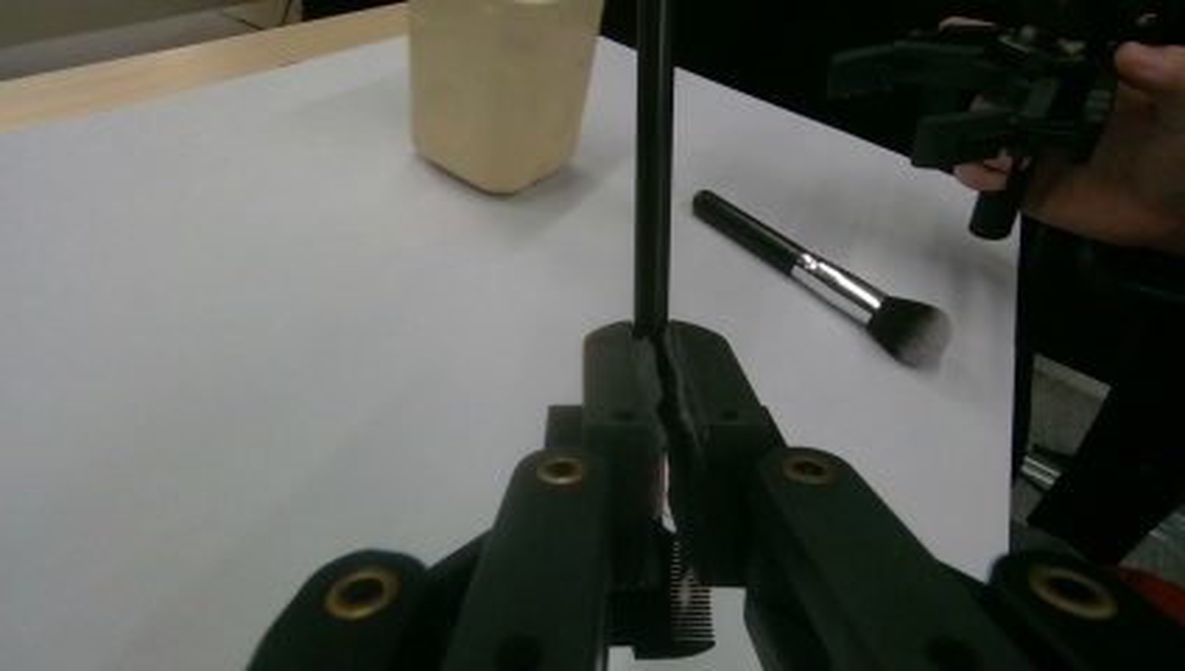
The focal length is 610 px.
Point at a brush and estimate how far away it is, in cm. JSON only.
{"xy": [825, 275], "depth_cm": 33.6}
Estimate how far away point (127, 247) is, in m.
0.263
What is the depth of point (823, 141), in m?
0.510
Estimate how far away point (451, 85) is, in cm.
31.2
